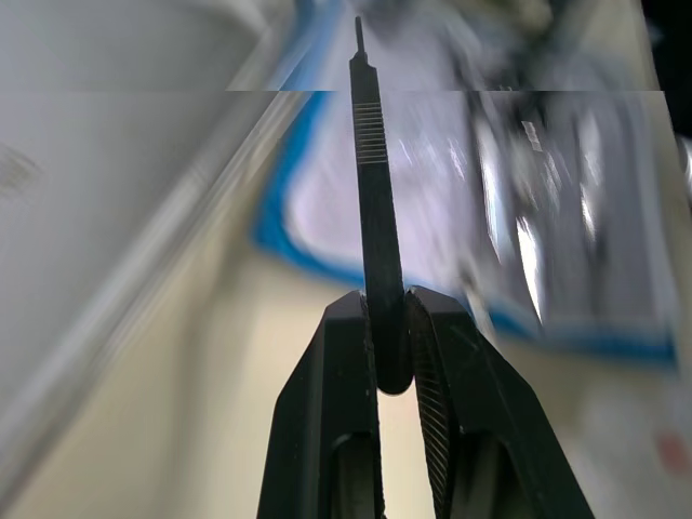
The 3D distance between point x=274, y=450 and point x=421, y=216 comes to 14.3 centimeters.
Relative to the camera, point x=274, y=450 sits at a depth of 6.0 centimeters.
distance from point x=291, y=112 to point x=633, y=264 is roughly 17.3 centimeters
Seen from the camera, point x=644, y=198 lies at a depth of 21.3 centimeters.
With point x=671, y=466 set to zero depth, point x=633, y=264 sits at 3.5 centimeters.
